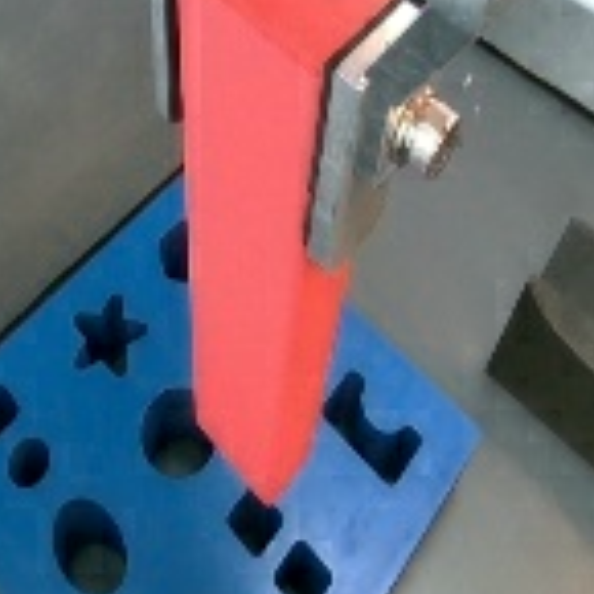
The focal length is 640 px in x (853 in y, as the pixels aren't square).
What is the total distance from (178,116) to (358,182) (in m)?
0.050

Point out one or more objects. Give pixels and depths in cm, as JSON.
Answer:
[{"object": "long smooth red-pink bar", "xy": [256, 227], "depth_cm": 15.0}]

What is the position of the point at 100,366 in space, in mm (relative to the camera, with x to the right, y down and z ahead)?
(-114, 30, 361)

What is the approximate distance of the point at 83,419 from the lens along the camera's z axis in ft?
1.135

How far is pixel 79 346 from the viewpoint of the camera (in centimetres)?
36.5

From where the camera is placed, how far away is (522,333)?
0.413 m

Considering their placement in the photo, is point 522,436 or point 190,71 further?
point 522,436

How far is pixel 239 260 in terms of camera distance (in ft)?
0.532

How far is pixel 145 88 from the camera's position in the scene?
1.570 feet

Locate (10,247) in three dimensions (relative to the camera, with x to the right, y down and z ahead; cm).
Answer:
(-19.5, -2.5, 41.6)

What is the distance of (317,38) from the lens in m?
0.118

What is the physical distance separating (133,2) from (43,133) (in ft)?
0.343

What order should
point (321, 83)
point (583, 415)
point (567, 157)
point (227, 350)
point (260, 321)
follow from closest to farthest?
point (321, 83)
point (260, 321)
point (227, 350)
point (583, 415)
point (567, 157)

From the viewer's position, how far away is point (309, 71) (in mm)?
115

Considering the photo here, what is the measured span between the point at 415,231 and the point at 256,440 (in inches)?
12.57

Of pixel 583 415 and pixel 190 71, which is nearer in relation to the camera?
pixel 190 71

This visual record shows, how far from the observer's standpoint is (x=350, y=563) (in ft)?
1.078

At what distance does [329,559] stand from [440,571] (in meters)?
0.088
